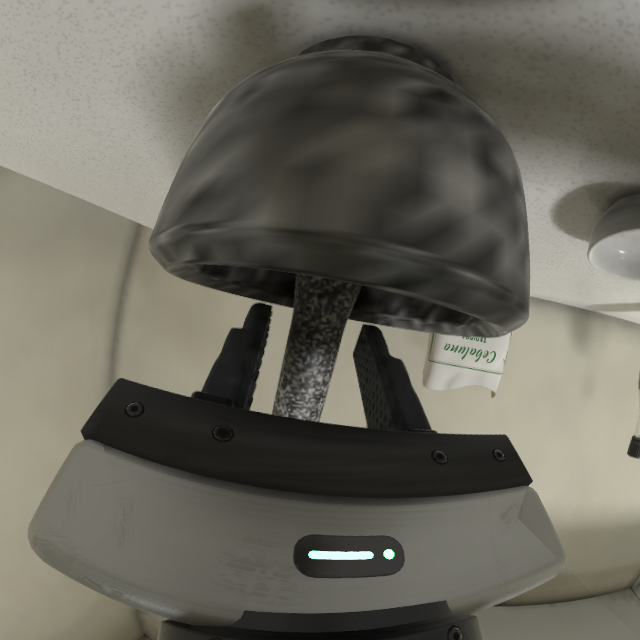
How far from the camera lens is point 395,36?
0.211 feet

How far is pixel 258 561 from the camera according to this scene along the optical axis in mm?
33

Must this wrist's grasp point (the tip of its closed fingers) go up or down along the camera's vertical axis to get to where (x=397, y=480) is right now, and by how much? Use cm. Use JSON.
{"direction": "down", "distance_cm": 2.8}

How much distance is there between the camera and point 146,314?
0.569 meters

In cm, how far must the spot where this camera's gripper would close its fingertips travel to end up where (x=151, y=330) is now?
54.4

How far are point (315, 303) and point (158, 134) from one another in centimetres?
15.4

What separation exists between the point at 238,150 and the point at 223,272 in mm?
79

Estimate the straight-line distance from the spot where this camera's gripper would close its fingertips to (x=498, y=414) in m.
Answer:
0.348

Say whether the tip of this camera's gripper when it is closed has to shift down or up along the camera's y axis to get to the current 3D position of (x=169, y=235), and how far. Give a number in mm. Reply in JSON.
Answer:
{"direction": "up", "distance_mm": 23}

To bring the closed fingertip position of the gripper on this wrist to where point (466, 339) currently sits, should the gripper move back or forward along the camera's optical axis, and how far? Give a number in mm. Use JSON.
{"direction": "forward", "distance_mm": 105}

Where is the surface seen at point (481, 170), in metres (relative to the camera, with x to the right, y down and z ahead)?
(0.031, -0.029, 0.046)

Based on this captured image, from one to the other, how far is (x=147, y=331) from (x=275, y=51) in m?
0.617

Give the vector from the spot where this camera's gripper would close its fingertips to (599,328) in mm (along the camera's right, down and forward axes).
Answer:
(433, 7, 150)

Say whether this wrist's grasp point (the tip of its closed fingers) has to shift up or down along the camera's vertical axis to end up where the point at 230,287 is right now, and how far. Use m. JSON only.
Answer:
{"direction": "up", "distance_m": 0.021}

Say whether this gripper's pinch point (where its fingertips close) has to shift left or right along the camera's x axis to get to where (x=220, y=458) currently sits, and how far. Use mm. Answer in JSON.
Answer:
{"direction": "left", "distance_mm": 16}

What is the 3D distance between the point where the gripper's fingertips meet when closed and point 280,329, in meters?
0.316

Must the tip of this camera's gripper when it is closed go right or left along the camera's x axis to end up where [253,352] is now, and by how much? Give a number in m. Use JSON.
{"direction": "left", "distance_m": 0.022}

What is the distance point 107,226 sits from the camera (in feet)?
1.720

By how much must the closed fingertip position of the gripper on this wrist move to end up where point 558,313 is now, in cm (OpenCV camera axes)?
(35.5, -1.5, 17.8)

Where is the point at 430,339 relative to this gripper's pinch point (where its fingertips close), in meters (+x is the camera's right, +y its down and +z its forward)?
(0.119, 0.015, 0.139)
